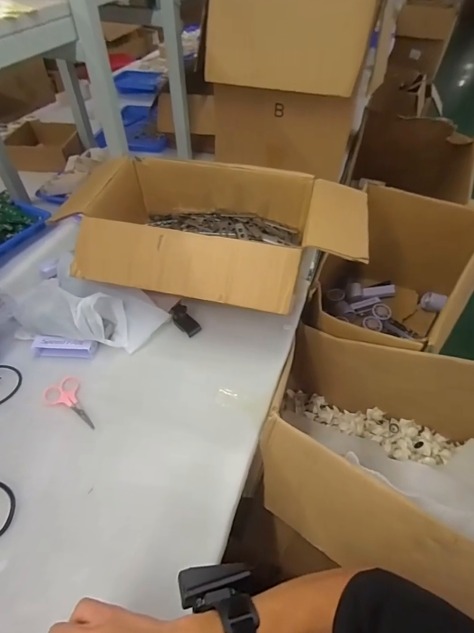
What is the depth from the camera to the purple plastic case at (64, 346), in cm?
62.5
